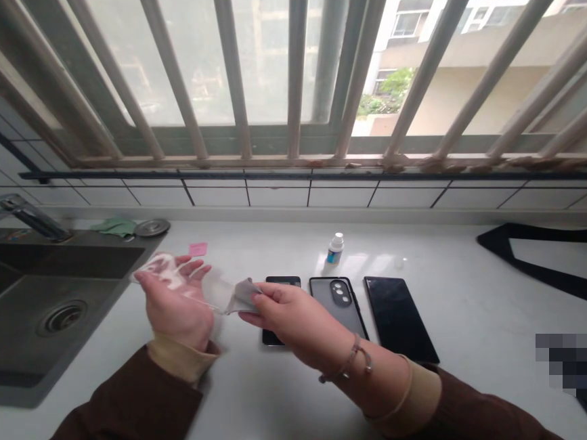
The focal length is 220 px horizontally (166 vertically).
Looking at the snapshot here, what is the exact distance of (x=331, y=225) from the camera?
55.9cm

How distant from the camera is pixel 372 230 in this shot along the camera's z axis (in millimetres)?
549

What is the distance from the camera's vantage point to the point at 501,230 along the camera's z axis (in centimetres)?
57.9

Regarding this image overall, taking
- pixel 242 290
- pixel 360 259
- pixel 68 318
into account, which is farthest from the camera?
pixel 68 318

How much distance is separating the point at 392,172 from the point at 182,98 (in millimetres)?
452

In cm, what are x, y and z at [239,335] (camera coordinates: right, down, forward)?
(-8.8, 24.5, 34.7)

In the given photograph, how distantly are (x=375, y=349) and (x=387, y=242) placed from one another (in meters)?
0.33

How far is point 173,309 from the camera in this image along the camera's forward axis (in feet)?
0.81

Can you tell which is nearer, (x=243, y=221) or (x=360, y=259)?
(x=360, y=259)

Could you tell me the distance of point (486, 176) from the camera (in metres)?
0.50

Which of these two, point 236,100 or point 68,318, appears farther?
point 68,318

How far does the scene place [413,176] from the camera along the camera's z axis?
19.47 inches

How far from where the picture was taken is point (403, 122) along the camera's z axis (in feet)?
1.34

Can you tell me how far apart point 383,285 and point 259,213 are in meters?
0.34

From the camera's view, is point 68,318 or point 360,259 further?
point 68,318

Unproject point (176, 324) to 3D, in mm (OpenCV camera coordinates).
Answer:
(-137, 163, 245)

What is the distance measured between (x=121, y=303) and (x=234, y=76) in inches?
21.95

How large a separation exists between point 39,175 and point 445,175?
927 millimetres

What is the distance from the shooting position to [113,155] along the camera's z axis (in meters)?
0.43

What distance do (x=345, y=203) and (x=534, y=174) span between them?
0.37 metres

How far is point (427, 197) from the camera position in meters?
0.57

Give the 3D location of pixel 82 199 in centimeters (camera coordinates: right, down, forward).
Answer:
(-57.9, -7.4, 53.0)

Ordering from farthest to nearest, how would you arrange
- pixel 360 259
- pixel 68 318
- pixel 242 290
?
pixel 68 318, pixel 360 259, pixel 242 290
